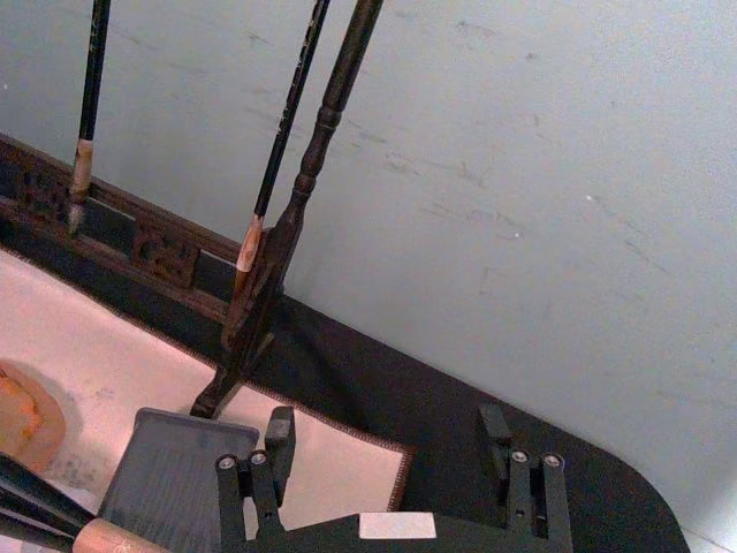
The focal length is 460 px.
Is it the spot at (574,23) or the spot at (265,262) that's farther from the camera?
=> the spot at (574,23)
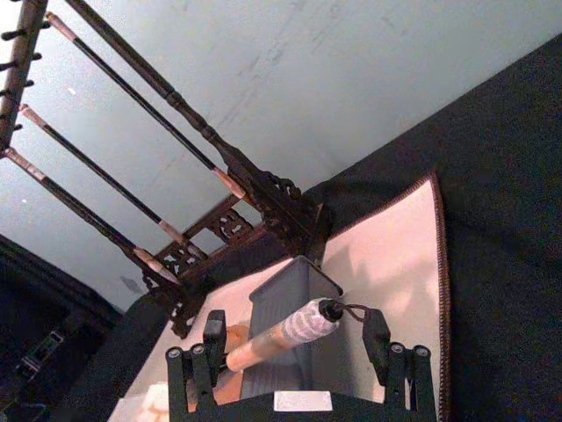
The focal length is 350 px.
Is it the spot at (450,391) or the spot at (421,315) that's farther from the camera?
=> the spot at (421,315)
